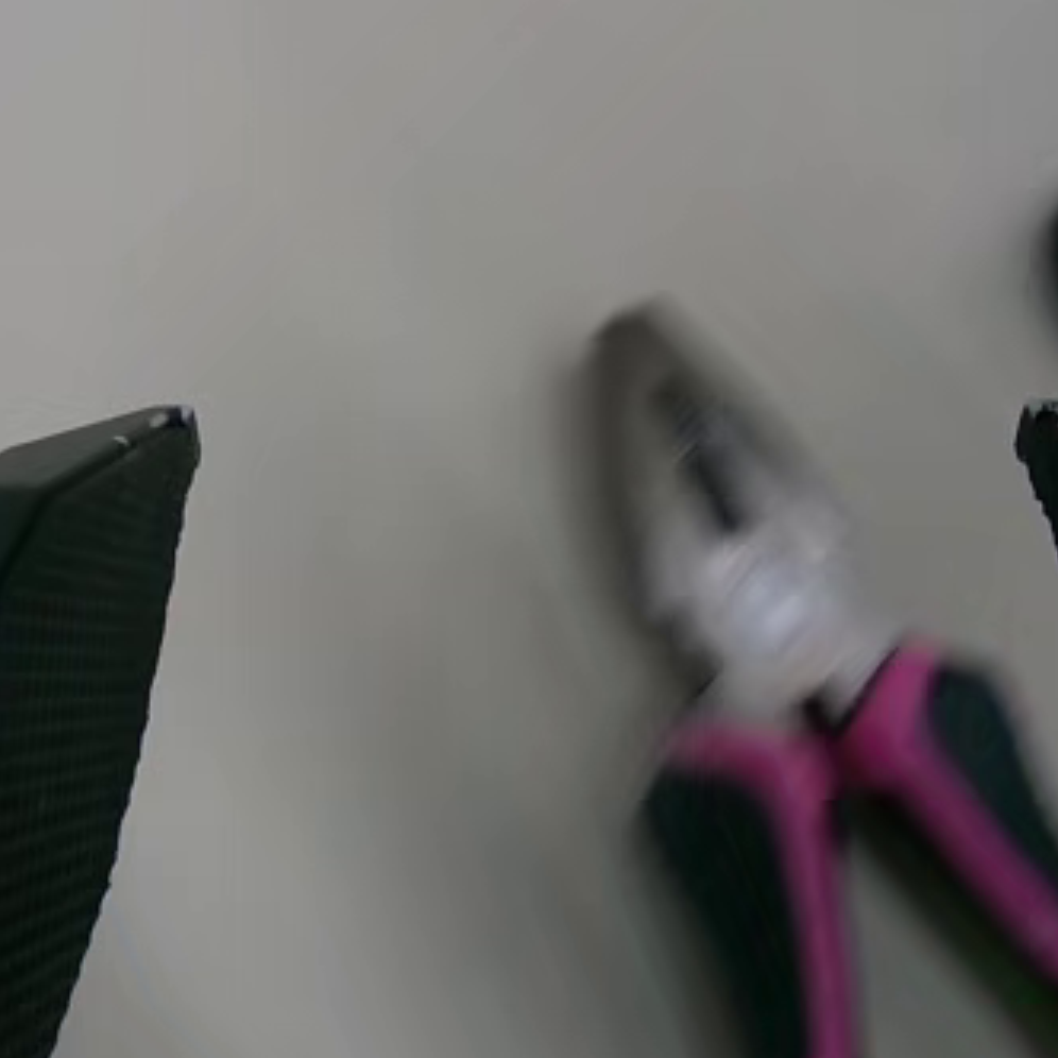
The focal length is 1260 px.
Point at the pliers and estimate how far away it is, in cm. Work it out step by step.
Location: (820, 709)
Endpoints: (668, 865), (982, 675)
Apparent span = √((982 − 668)² + (865 − 675)²) = 367 px
True span ≈ 4.0 cm
Depth = focal length × true span / apparent span = 1260 × 4.0 / 367 = 13.7 cm
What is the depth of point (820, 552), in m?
0.149
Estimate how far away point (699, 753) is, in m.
0.139
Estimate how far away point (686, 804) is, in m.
0.139
